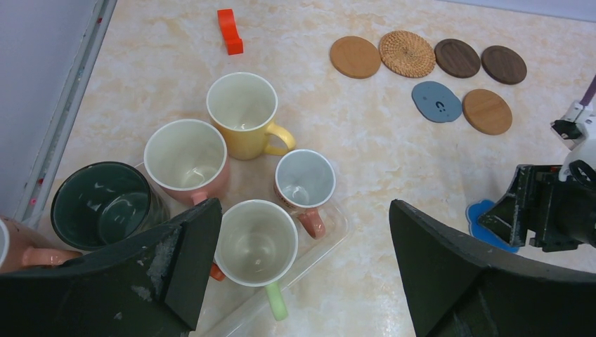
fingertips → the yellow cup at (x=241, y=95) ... 27.2 cm
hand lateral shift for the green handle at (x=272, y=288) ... left 2.9 cm
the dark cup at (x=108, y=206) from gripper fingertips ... 31.6 cm
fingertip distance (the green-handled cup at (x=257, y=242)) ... 25.6 cm
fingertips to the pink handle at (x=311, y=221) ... 19.5 cm
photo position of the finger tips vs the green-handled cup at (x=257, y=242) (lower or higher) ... higher
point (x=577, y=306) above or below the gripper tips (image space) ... below
